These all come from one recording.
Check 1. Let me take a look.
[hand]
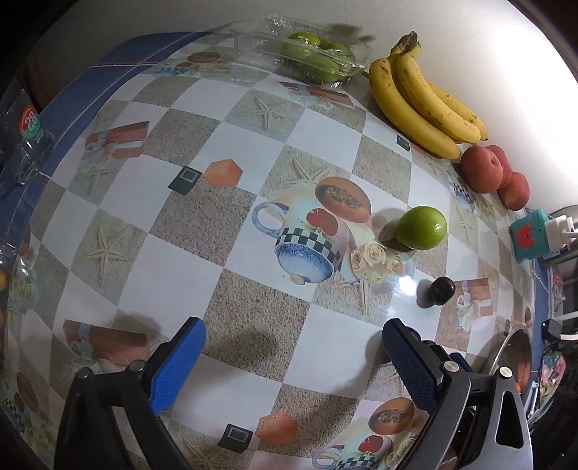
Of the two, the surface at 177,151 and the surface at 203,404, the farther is the surface at 177,151.
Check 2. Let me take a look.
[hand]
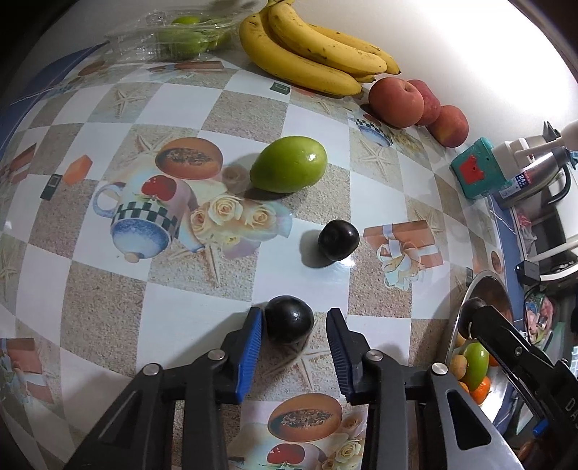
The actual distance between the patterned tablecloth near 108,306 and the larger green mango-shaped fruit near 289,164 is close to 14.5 centimetres.
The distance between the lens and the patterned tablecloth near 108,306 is 9.9 centimetres.
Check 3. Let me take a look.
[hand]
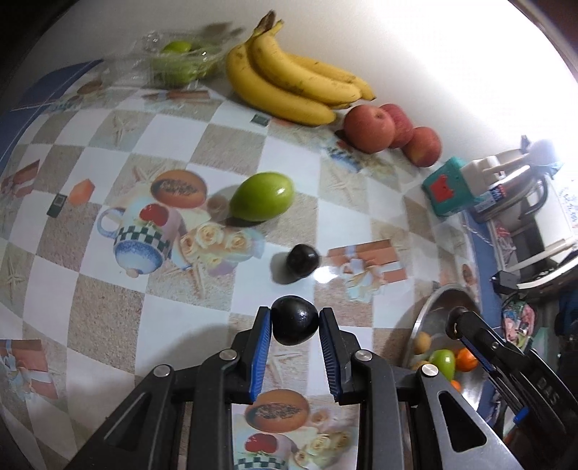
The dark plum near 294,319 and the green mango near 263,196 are 9.5 centimetres apart.
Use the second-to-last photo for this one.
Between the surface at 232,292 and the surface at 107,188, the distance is 12.2 centimetres.
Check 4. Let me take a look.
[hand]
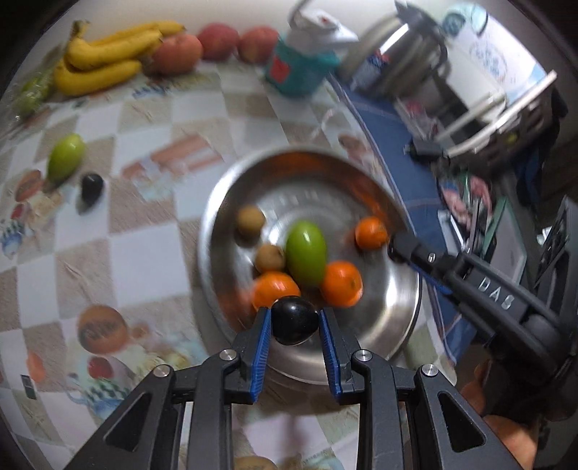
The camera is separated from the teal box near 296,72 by 23.2 centimetres.
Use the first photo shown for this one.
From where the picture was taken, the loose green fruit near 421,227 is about 16.1 centimetres away.
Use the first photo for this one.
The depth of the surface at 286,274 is 15.9 centimetres.
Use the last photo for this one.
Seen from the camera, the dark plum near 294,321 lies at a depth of 11.3 centimetres.
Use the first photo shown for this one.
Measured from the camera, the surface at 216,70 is 19.9 centimetres away.
